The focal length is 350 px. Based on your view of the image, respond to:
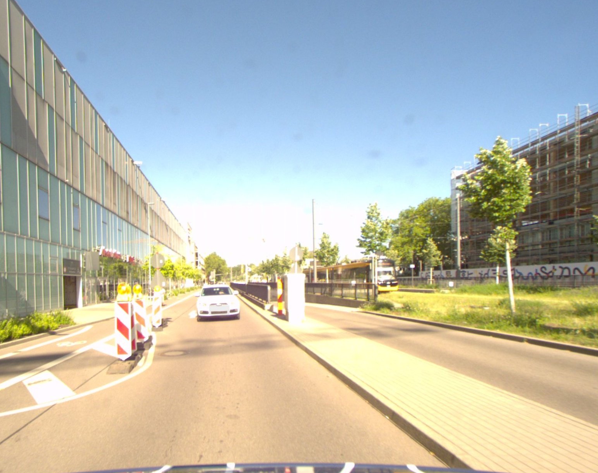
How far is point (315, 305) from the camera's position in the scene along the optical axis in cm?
2620

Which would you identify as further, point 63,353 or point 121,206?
point 121,206

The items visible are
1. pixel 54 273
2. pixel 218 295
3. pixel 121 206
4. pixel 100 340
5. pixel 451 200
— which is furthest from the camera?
pixel 451 200

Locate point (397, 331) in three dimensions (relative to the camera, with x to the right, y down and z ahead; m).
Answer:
(3.02, 3.09, 11.73)

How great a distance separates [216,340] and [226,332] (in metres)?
1.80

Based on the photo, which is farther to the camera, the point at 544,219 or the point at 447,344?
the point at 544,219

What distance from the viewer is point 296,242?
42515 mm

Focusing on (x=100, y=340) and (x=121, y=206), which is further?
(x=121, y=206)

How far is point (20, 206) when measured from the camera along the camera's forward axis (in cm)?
1727

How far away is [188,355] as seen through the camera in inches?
310

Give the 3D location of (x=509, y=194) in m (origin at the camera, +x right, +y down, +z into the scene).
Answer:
(6.12, -1.13, 12.41)

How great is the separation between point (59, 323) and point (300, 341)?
38.1 feet

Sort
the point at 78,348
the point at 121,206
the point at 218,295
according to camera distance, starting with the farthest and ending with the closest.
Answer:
the point at 121,206, the point at 218,295, the point at 78,348

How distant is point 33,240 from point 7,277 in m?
3.25

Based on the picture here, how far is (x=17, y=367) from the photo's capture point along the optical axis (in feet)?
21.4

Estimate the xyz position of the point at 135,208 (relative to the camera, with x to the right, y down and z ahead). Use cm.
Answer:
(-2109, -363, 4304)

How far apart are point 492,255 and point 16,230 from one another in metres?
37.1

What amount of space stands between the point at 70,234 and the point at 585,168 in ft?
187

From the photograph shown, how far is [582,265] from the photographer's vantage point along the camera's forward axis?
43568mm

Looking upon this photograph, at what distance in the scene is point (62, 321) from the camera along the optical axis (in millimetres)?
13596

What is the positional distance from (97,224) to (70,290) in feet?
21.7

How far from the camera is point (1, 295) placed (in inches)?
589

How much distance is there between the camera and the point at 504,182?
41.8 feet
